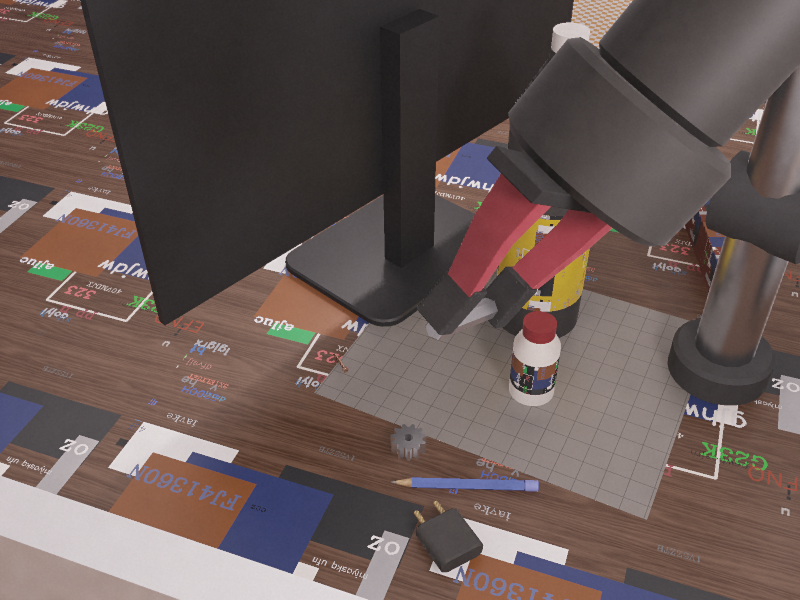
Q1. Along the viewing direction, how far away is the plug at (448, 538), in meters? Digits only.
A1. 0.695

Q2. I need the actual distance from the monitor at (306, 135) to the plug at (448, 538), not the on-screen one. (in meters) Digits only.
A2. 0.375

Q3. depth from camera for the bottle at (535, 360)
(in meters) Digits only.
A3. 0.786

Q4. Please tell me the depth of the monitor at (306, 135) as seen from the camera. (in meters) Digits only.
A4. 0.799

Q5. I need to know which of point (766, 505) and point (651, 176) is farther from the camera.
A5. point (766, 505)

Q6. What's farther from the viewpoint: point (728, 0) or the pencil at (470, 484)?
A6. pencil at (470, 484)

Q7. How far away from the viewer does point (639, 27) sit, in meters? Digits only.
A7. 0.301

